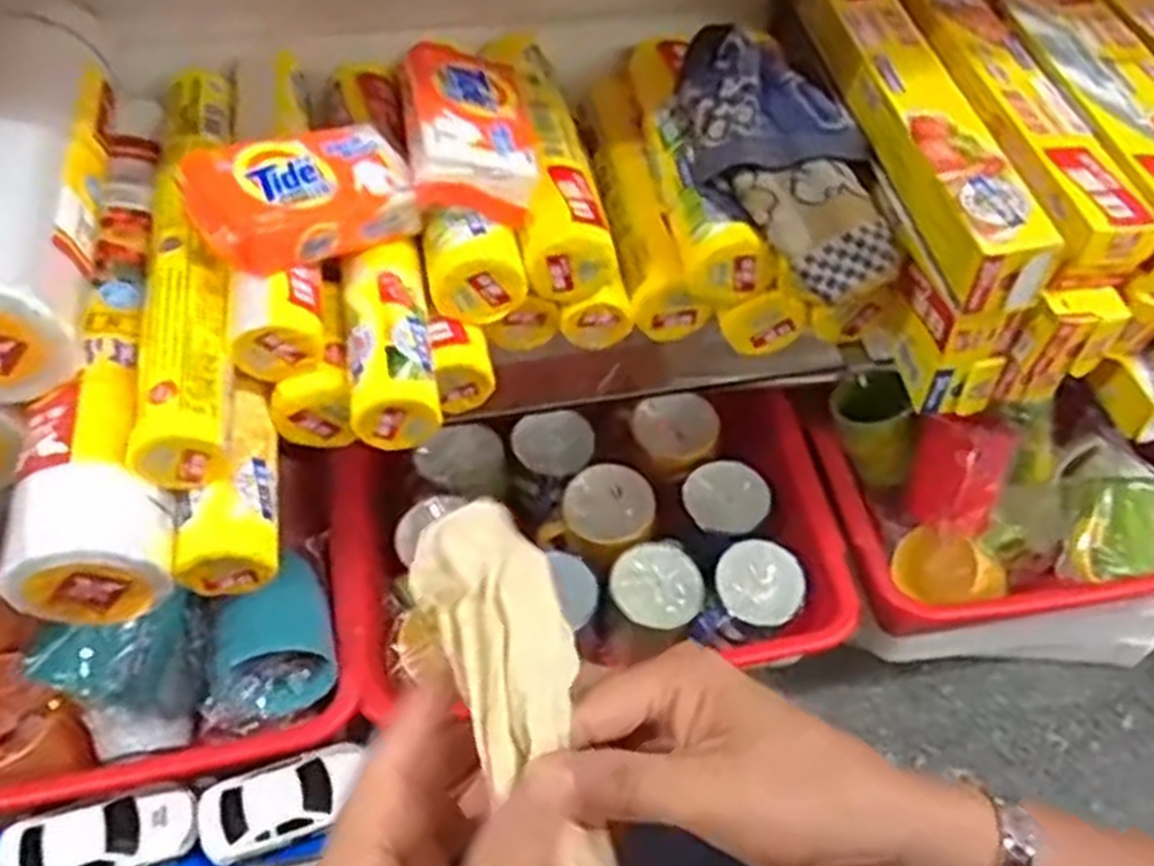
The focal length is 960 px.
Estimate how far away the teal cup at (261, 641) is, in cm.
75.9
